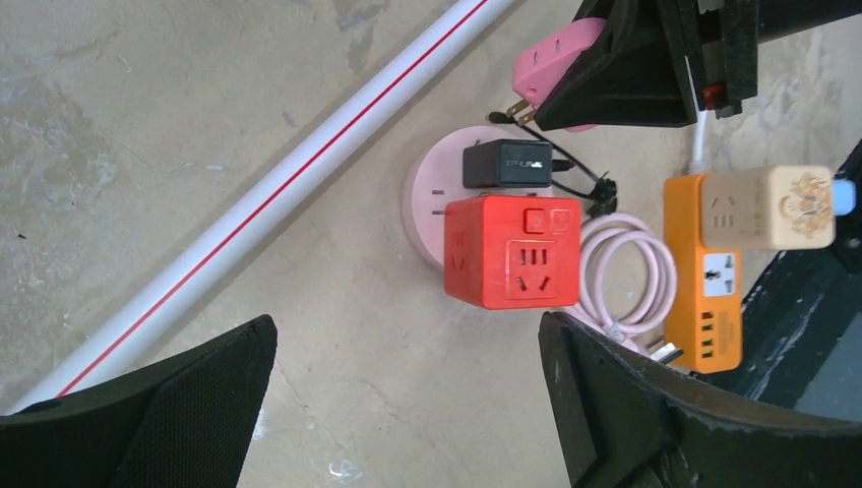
Splitting the picture with one vertical line so the orange power strip @ [704, 317] and the pink round socket @ [435, 188] land on different sides, which side gets the pink round socket @ [435, 188]: right or left? left
Dragging the mouse pointer from the pink round socket @ [435, 188] to the orange power strip @ [704, 317] in this image, which way would it move, left or right? right
